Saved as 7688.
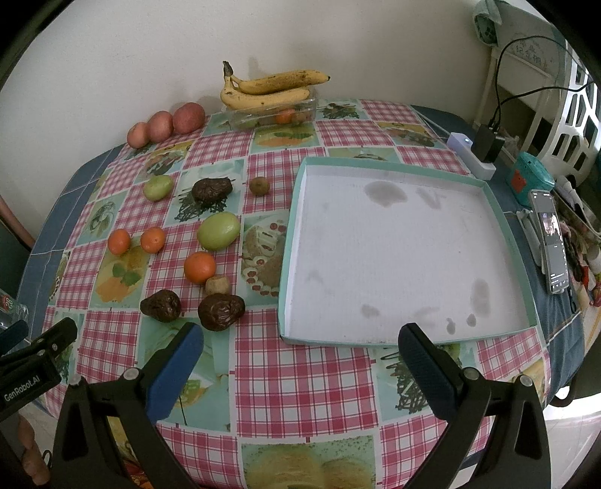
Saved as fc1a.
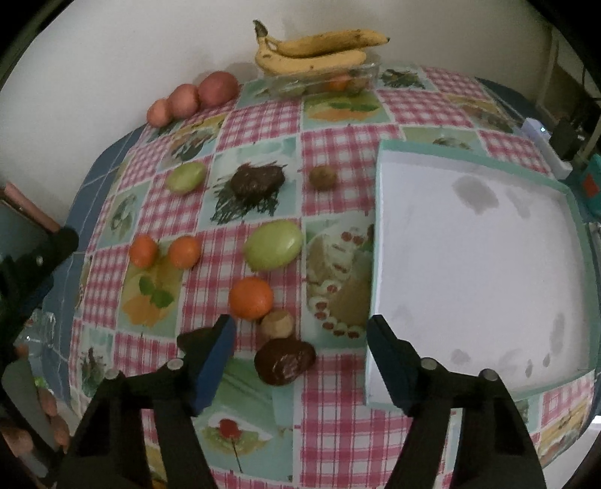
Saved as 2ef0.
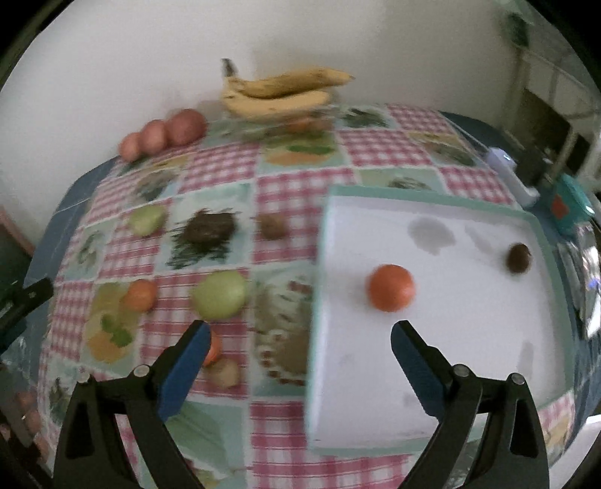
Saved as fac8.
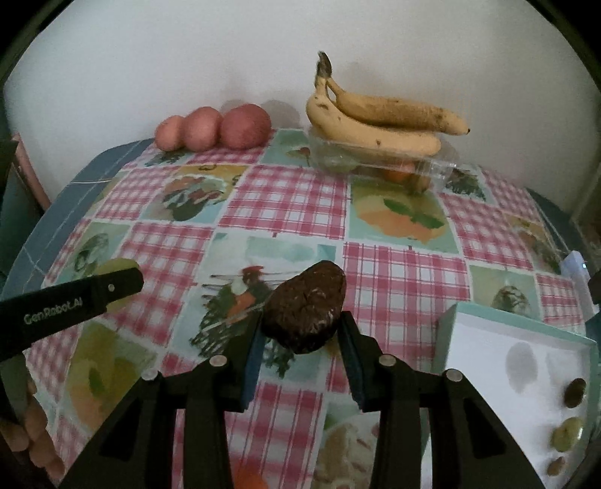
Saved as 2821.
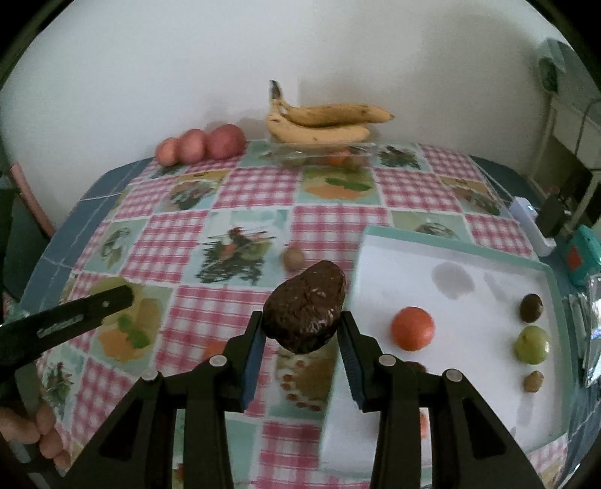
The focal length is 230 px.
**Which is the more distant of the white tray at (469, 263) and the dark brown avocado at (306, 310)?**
The white tray.

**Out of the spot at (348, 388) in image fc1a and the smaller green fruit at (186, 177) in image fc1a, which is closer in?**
The spot at (348, 388) in image fc1a.

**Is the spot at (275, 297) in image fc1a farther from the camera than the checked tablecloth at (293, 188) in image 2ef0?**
No.

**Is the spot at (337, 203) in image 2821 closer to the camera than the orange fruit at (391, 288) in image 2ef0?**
No.

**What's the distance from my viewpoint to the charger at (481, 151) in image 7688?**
About 28.5 cm.

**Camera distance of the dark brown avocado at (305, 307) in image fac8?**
About 10.6 cm.

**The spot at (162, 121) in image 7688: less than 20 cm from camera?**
No.

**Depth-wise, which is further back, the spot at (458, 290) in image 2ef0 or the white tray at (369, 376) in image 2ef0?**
The spot at (458, 290) in image 2ef0.

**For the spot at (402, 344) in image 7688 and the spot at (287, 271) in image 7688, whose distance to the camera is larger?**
The spot at (287, 271) in image 7688.

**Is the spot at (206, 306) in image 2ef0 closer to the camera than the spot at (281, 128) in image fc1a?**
Yes.

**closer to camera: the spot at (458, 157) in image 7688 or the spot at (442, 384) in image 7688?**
The spot at (442, 384) in image 7688.

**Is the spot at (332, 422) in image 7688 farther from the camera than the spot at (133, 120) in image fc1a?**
No.

